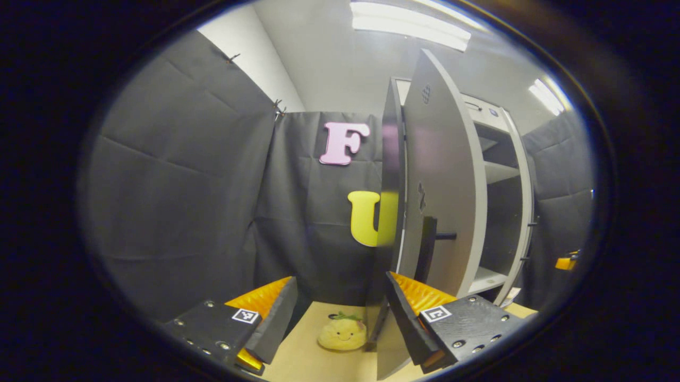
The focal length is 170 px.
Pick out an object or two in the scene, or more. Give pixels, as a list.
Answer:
- black handle [427, 249]
- yellow plush toy [342, 333]
- grey shoe cabinet [502, 175]

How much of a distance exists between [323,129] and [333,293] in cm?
119.1

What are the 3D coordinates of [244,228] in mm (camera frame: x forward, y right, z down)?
(805, -520, 225)

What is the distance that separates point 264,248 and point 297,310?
0.521 metres

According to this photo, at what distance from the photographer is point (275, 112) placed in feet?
3.561

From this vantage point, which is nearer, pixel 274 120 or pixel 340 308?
pixel 340 308

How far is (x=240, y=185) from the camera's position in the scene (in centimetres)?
78.9

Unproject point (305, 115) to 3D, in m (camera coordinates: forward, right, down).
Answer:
(1.121, -0.253, -0.645)

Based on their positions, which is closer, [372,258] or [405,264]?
[405,264]

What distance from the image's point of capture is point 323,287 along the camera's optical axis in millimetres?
860

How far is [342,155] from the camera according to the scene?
101.8 centimetres

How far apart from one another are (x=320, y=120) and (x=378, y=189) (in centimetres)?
68.0

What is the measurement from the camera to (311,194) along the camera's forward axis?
96.6cm

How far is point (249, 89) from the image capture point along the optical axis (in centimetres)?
74.1

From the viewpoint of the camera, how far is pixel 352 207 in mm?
932

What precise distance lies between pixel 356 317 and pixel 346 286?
0.968ft

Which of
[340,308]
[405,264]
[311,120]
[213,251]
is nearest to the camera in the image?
[405,264]

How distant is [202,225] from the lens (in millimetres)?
510
